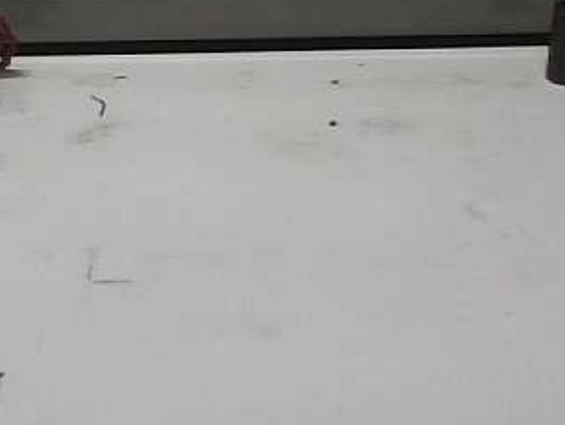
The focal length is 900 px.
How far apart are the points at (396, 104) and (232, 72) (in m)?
0.125
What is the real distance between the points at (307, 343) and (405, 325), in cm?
4.3
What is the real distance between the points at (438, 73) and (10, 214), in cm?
30.7
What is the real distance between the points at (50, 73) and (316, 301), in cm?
31.8
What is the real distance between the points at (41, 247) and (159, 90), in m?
0.194
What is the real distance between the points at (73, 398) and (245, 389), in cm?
6.4
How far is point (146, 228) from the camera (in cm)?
44.4
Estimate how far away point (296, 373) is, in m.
0.348
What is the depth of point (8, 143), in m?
0.533
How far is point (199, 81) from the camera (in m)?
0.617
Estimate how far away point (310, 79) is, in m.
0.620
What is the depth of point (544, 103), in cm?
57.2
